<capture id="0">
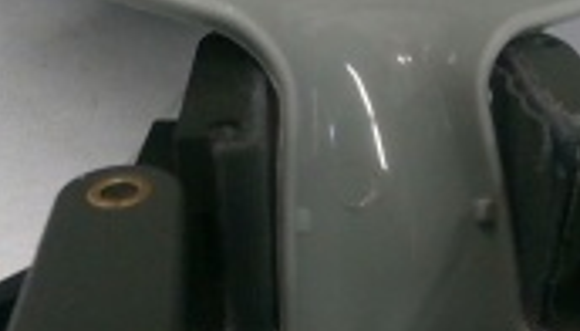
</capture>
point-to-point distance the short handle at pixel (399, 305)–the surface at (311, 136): 0.9 inches
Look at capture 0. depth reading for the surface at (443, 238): 3.5 inches
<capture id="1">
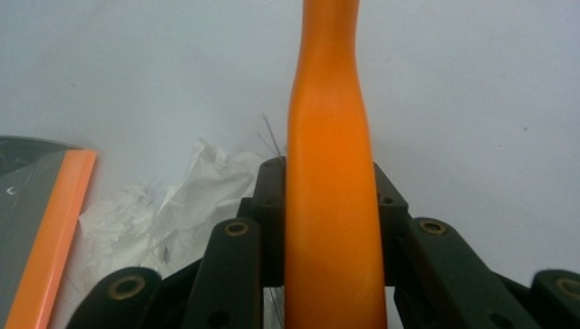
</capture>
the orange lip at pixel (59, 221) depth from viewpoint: 6.5 inches
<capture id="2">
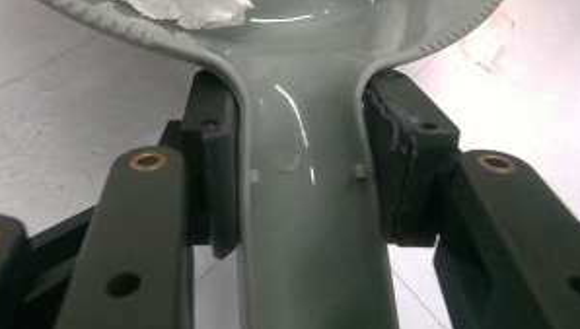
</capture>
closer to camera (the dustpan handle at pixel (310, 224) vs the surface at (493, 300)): the surface at (493, 300)
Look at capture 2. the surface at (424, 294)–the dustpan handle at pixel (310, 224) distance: 3.8 inches
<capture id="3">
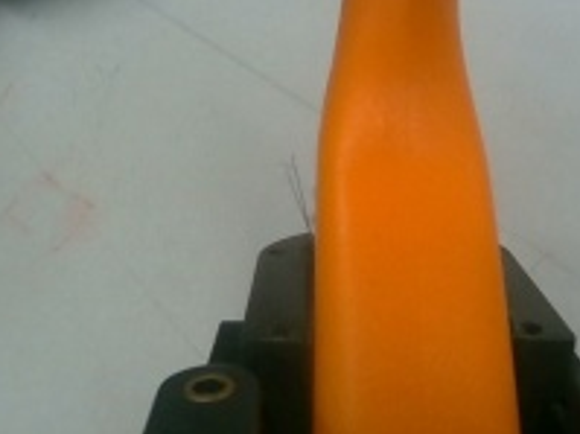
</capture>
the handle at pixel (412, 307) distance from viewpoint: 2.9 inches
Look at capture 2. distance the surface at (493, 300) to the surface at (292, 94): 2.3 inches
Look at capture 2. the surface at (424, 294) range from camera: 6.5 inches
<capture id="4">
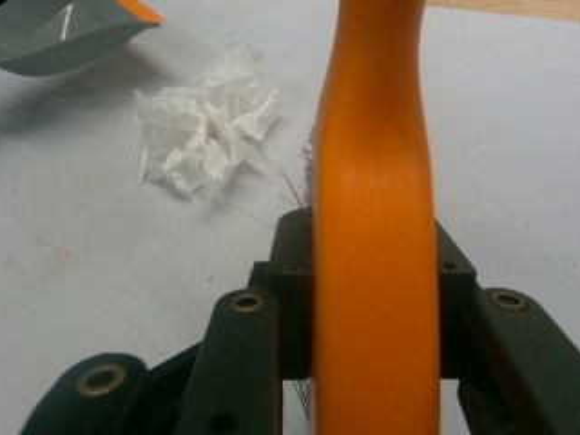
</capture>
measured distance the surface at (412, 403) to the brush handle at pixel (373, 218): 1.3 inches
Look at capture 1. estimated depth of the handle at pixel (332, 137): 3.2 inches
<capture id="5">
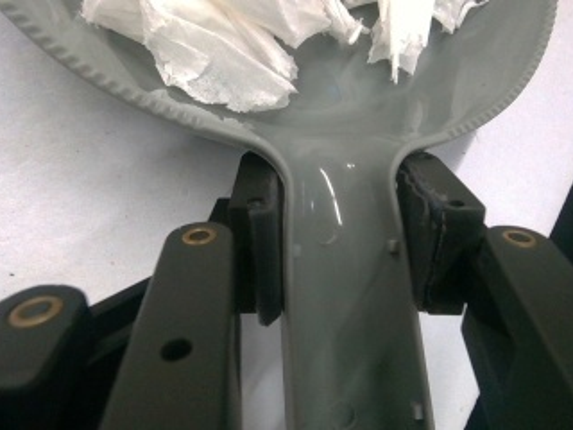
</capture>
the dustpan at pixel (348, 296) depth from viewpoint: 3.4 inches
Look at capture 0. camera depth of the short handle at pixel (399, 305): 3.4 inches
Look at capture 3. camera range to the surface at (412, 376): 2.8 inches
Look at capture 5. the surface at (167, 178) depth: 4.5 inches
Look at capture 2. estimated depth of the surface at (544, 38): 9.3 inches
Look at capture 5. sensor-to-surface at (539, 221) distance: 5.7 inches
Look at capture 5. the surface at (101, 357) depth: 2.6 inches
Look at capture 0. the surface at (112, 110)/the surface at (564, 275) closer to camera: the surface at (564, 275)
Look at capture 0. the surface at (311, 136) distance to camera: 3.7 inches
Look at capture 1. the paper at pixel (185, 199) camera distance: 6.5 inches
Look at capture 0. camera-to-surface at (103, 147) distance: 4.4 inches
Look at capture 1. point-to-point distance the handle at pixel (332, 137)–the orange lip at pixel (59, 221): 6.6 inches
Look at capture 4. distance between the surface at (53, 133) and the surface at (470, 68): 14.8 inches
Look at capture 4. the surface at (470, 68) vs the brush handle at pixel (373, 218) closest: the brush handle at pixel (373, 218)
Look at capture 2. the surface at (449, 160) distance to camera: 3.3 inches
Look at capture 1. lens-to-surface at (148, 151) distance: 7.2 inches
